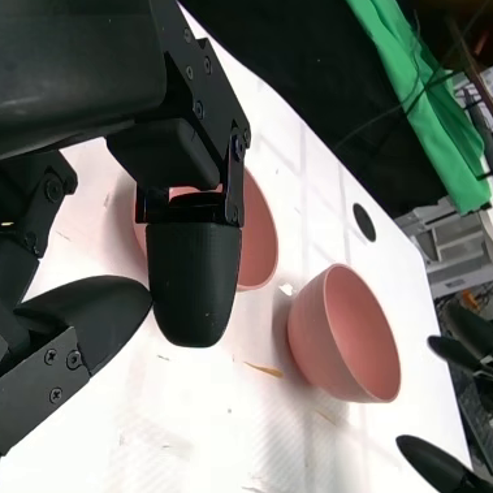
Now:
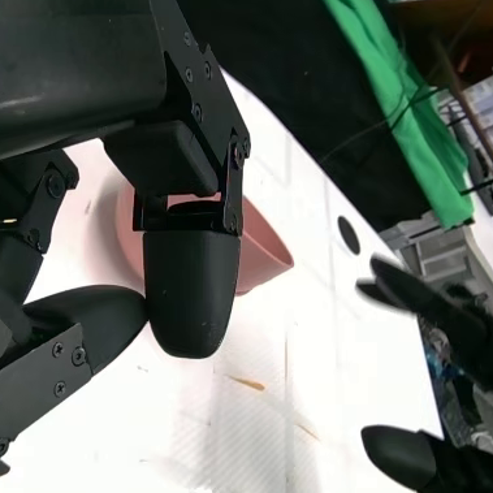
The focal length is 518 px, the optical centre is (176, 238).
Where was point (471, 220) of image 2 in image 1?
[488, 205]
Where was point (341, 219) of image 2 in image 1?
[356, 206]
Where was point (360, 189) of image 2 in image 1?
[375, 175]
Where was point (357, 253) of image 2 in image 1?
[372, 239]
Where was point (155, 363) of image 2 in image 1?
[175, 351]
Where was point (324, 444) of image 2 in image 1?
[342, 430]
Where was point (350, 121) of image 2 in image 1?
[364, 107]
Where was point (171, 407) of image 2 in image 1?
[191, 395]
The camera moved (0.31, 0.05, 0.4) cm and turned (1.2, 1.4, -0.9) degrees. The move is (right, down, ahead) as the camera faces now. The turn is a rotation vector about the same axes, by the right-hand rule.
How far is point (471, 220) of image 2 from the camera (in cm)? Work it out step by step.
Match in image 1: (488, 205)
Lens distortion: small
Corrected for the turn = (488, 205) rotated by (-1.2, -1.4, 0.9) degrees = (471, 221)
Disparity in y = 221 − 220 = 1 px, too small to triangulate
Depth by eye ≈ 110.3 cm
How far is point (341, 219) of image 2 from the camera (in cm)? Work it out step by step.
Match in image 1: (356, 206)
Lens distortion: small
Corrected for the turn = (356, 206) rotated by (-1.2, -1.4, 0.9) degrees = (342, 220)
Disparity in x = 342 − 341 = 1 px, too small to triangulate
Depth by eye ≈ 70.7 cm
